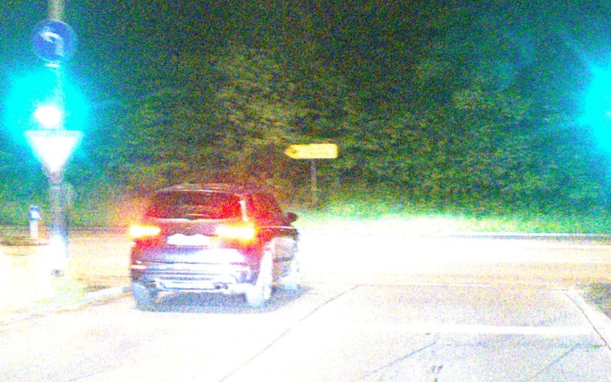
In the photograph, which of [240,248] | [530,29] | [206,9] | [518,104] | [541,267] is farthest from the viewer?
[206,9]

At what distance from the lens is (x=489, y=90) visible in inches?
1615

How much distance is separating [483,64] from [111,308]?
2725cm

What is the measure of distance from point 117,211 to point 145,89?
5.06 metres

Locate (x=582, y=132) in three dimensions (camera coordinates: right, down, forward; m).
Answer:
(10.16, -2.05, 38.99)

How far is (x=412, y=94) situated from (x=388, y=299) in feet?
95.1

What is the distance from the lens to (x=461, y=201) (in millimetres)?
41149

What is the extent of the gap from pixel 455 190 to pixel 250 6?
11.1 m

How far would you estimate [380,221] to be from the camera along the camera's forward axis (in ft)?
129

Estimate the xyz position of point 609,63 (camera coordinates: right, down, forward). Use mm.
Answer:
(11371, -4563, 39733)

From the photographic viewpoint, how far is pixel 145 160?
4438 cm

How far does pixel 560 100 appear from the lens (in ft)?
128

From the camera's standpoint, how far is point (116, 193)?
4467 centimetres

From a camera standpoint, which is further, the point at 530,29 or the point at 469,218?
the point at 530,29

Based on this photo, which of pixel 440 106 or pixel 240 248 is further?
pixel 440 106

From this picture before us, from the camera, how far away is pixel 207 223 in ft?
44.1

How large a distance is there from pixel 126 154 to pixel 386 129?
1069 cm

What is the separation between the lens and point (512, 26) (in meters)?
43.4

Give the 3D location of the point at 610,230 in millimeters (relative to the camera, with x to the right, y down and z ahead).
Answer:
(10934, 1375, 38099)

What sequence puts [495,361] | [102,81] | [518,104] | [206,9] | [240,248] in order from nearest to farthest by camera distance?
[495,361], [240,248], [518,104], [102,81], [206,9]

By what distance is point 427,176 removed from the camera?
42203mm

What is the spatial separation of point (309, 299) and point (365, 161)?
2813cm

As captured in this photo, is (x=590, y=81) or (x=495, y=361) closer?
(x=495, y=361)
